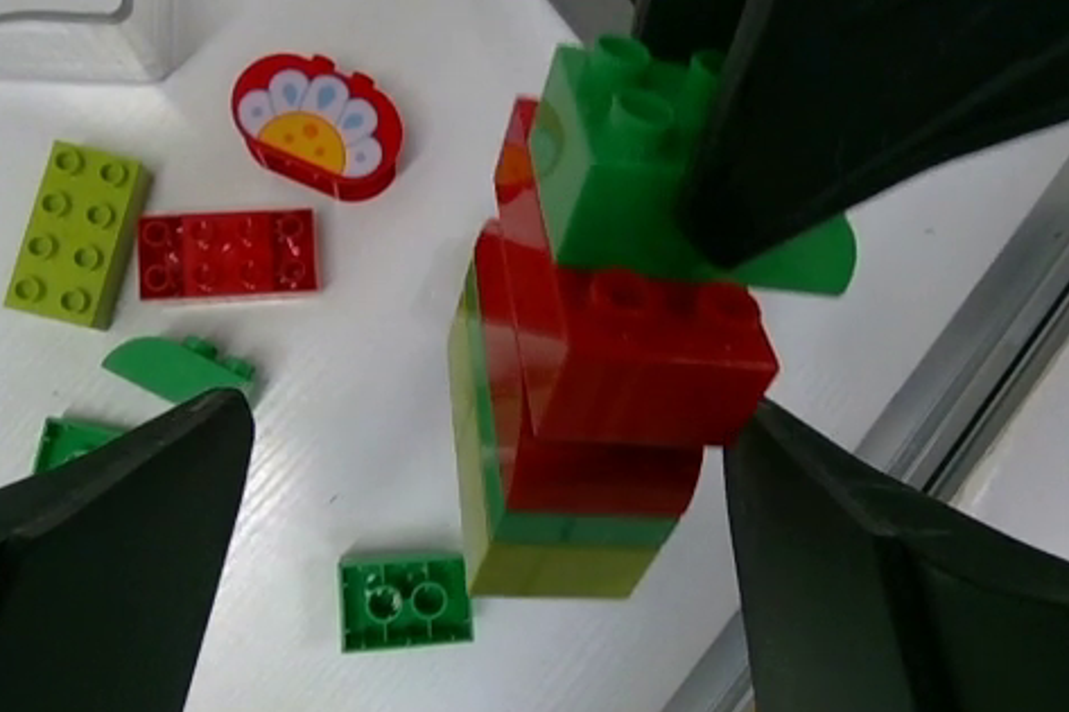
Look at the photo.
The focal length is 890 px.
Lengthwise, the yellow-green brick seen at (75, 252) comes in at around 6.2 centimetres.
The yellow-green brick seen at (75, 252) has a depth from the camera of 31.4 centimetres.
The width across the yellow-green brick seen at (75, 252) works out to 3.4 centimetres.
